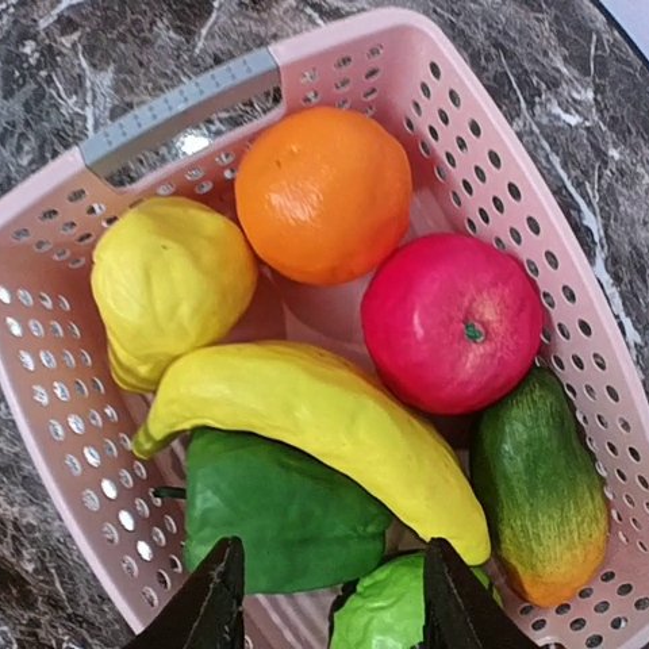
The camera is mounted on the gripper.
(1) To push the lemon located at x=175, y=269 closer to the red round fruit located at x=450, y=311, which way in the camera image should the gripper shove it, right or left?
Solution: Right.
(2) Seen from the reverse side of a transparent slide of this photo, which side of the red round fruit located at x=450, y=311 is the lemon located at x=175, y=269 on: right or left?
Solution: Right.
